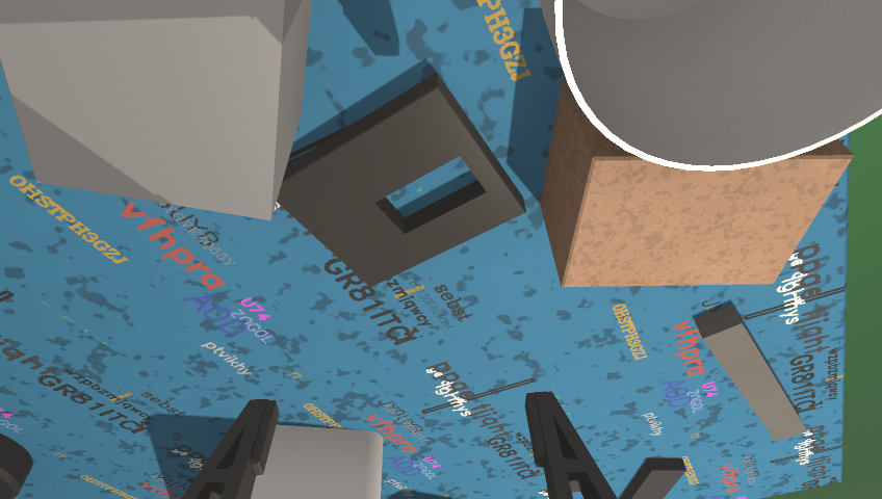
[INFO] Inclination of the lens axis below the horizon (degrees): 46°
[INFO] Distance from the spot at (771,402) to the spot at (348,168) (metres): 0.28 meters
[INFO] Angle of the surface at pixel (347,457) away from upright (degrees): 0°
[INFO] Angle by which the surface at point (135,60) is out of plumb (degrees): 90°
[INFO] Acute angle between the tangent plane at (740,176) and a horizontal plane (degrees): 0°
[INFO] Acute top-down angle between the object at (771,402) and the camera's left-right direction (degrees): 53°
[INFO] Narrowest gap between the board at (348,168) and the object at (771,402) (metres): 0.13 meters
